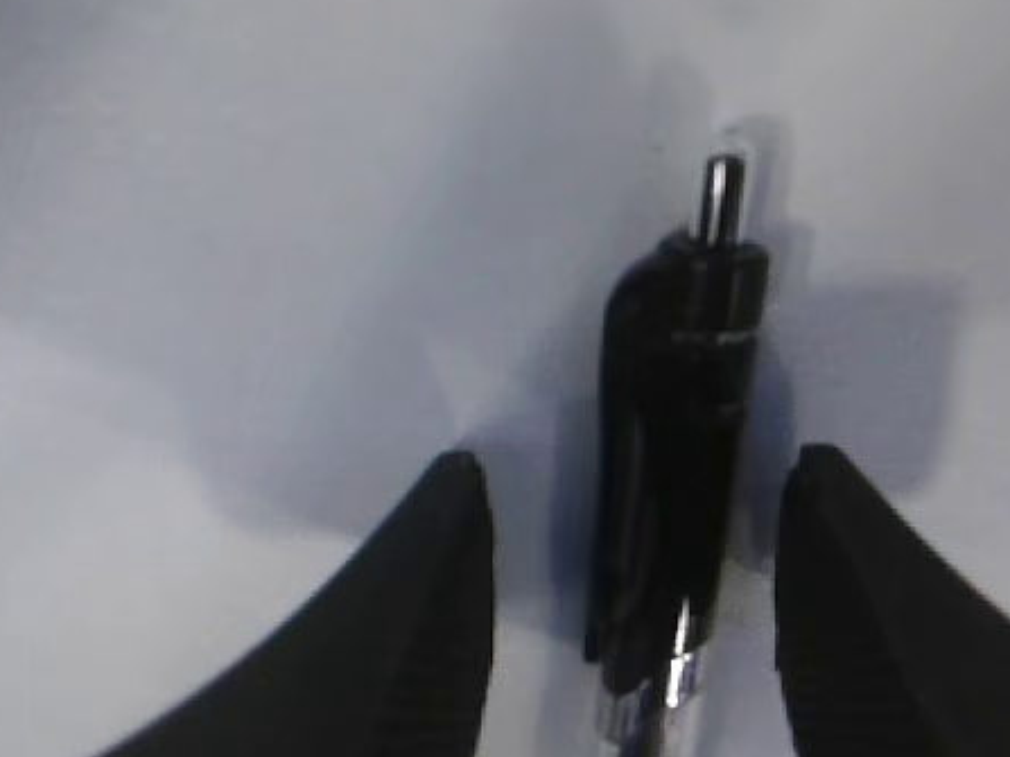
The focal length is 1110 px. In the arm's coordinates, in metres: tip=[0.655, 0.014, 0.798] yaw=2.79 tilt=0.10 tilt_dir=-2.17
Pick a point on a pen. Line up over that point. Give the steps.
Pen: pixel (676, 405)
Where the gripper would land: (628, 481)
Error right in the picture ≈ 0.005 m
Error up in the picture ≈ 0.013 m
Picture right, in the arm's axes = (cos(yaw), sin(yaw)) = (cos(2.79), sin(2.79)) = (-0.939, 0.344)
Picture up, in the arm's axes = (-sin(yaw), cos(yaw)) = (-0.344, -0.939)
Move = error right × picture right + error up × picture up = 0.005 × (-0.939, 0.344) + 0.013 × (-0.344, -0.939) = (-0.009, -0.010) m
Target = tip + move = (0.655, 0.014) + (-0.009, -0.010) = (0.646, 0.004) m
Length of the move = √((-0.009)² + (-0.010)²) = 0.013 m
Lined up before moving (within 0.02 m)? 0.013 < 0.02, so yes
